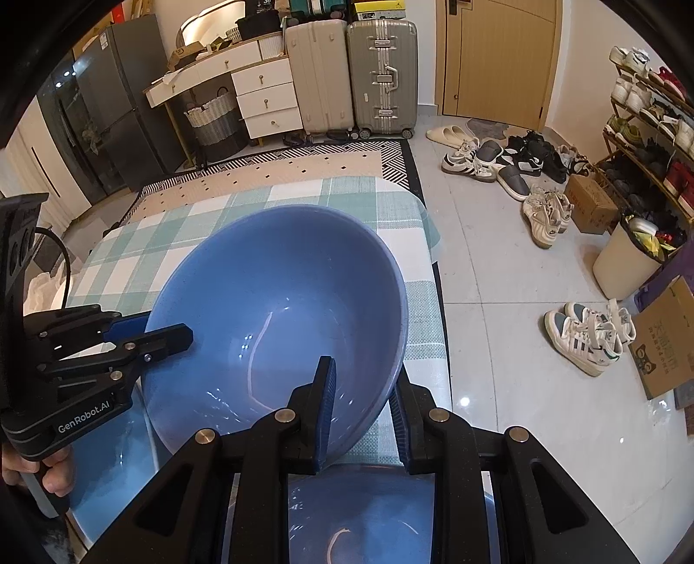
What's the distance from my viewpoint to the spot at pixel (181, 320), in cm? Just the number.
Answer:
17.6
When you look at this photo, can you tell me which of the two, the spot at pixel (343, 174) or the spot at pixel (500, 142), is positioned farther away from the camera that took it?
Answer:
spot at pixel (500, 142)
Not the pixel distance, the real one: how far is the spot at pixel (500, 142) from the spot at pixel (440, 456), in cm? Just the number.
Answer:
209.7
how far away is the spot at pixel (515, 256) from the camera in this shot
In cm, please. Just the number.
Answer:
94.2
